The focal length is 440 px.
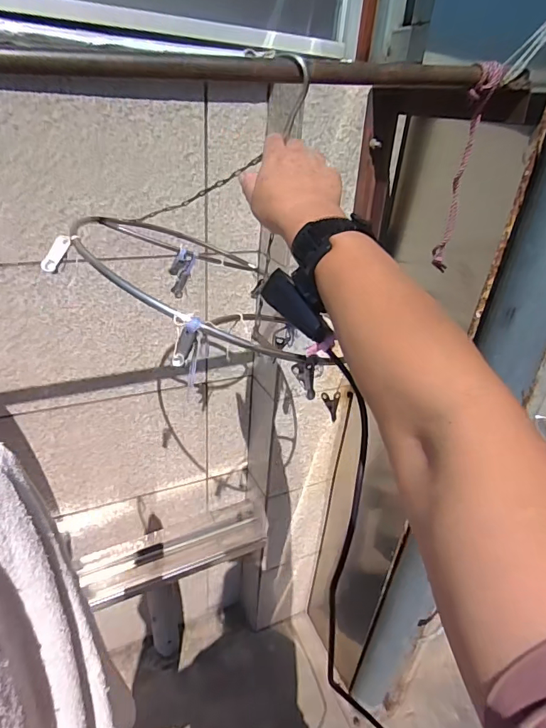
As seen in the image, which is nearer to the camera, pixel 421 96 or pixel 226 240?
pixel 421 96

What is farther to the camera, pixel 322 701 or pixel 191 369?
pixel 322 701

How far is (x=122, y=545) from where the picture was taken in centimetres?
118.5

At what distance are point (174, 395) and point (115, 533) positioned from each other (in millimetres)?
436

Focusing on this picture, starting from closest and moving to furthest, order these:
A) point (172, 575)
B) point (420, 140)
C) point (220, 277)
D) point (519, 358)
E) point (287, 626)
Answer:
point (519, 358) → point (420, 140) → point (220, 277) → point (172, 575) → point (287, 626)

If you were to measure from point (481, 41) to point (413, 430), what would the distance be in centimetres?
86.2

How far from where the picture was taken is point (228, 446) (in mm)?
1183

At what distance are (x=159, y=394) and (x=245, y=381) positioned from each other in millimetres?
213

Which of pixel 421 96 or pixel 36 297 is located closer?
pixel 421 96

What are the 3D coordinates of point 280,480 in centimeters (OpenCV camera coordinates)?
(1.9, 30.3, 114.7)

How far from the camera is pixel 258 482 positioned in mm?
1206

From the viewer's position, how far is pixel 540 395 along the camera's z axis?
756mm

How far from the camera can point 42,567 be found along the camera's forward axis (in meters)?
0.414

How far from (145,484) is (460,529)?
3.449 ft

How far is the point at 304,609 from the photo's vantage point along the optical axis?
1543 millimetres

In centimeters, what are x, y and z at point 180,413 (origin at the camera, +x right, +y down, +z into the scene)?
(-22.2, 11.8, 106.0)

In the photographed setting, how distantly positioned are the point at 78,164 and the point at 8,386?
437 millimetres

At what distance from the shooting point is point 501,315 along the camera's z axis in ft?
2.198

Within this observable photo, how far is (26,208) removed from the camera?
73.3 cm

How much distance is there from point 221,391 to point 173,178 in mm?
496

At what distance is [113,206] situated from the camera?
2.561 ft

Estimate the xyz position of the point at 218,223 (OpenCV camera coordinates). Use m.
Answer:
(-0.108, -0.279, 0.874)

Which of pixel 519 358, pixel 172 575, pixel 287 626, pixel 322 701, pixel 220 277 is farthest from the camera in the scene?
pixel 287 626
